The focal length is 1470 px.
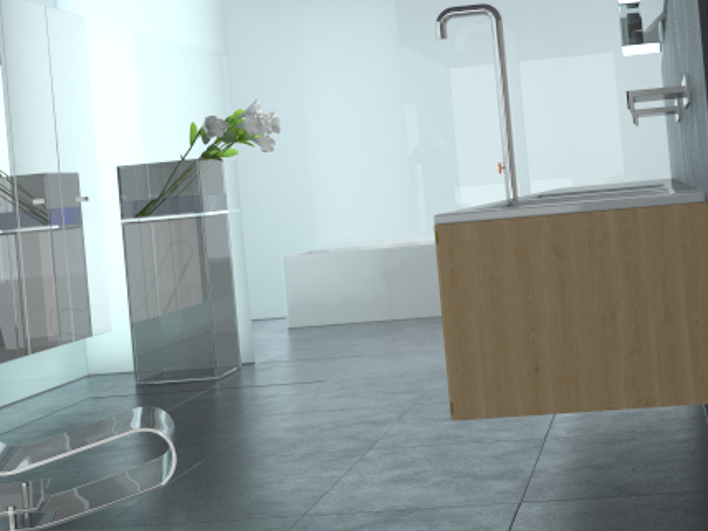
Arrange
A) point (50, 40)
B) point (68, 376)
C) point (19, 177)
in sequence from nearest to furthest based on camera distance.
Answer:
1. point (19, 177)
2. point (50, 40)
3. point (68, 376)

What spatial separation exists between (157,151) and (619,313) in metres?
7.35

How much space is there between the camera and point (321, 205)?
14.5 meters

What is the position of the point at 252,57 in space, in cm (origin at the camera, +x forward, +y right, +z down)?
(1458, -101, -207)

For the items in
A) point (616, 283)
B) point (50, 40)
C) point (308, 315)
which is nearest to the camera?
point (616, 283)

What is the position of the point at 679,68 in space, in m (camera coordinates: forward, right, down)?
(5.25, 1.18, -0.72)

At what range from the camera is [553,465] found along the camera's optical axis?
5927 mm

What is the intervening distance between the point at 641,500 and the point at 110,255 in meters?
6.50

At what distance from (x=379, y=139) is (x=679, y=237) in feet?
34.9

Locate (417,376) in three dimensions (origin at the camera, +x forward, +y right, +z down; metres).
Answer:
(9.16, 0.40, 0.68)

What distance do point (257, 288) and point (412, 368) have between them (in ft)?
17.4

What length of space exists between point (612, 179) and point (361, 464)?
8.12 metres

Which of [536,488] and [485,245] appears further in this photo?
[536,488]

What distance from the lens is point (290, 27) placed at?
1448 centimetres

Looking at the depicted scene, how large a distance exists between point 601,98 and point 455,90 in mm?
1418

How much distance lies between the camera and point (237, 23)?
14.6m

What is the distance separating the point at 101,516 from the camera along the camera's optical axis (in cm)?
584

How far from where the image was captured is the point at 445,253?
3945mm

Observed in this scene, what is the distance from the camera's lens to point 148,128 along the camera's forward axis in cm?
1083

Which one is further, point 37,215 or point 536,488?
point 37,215

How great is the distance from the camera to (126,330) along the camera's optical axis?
11.0m

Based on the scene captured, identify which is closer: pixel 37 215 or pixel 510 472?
pixel 510 472

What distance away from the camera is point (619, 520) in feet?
16.1
